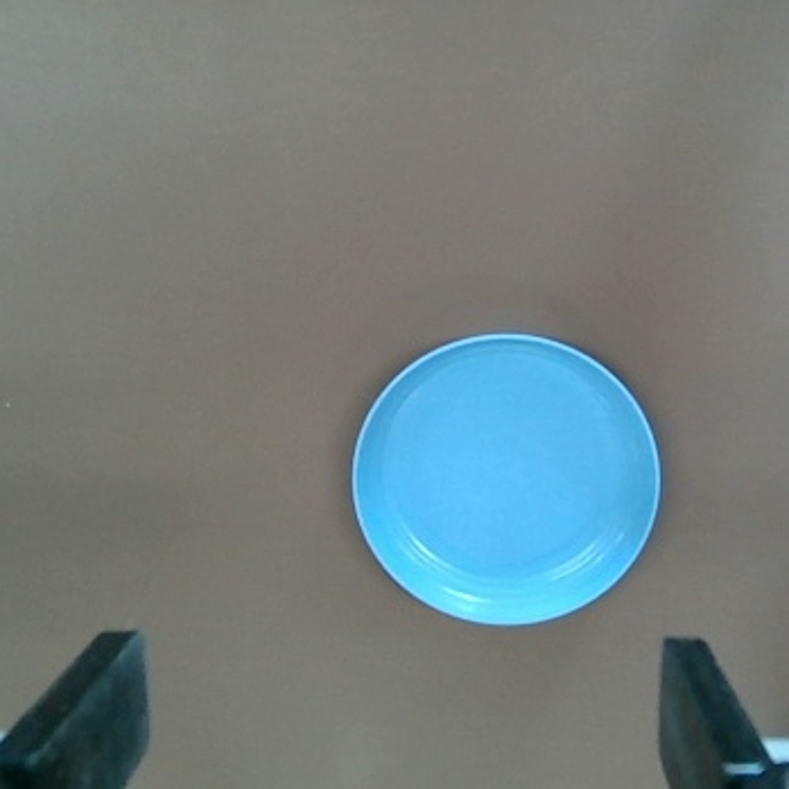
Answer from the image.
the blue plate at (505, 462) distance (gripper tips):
42.1 centimetres
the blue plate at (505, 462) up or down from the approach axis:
down
